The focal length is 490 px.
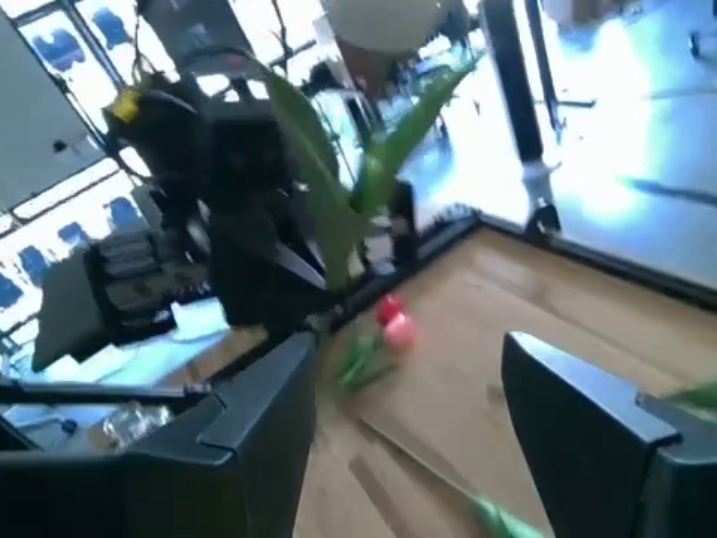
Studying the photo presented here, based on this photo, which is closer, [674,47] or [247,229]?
[247,229]

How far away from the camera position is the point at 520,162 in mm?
2721

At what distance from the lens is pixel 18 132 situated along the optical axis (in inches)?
103.61

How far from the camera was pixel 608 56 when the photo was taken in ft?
11.663

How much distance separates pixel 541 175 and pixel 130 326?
2651 millimetres

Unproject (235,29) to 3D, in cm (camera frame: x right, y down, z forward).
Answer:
(-24.5, -47.8, 97.0)

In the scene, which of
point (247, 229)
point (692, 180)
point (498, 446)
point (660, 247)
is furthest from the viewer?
point (692, 180)

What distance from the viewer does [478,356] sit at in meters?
0.604

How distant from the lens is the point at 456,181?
292.3cm

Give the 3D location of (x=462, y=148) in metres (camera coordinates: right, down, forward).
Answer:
(0.702, -0.811, 3.252)

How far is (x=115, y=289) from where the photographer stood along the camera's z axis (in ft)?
0.799

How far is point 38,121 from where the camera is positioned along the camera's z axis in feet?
8.736

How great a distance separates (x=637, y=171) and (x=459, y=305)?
2.061 metres

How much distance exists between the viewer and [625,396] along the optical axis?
7.2cm

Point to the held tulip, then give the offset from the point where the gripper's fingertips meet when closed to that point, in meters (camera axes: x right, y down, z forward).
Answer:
(386, 169), offset (-0.004, -0.053, 0.061)

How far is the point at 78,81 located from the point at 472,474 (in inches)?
129.53

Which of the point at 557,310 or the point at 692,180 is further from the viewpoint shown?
the point at 692,180

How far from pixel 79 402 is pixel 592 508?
67.5cm
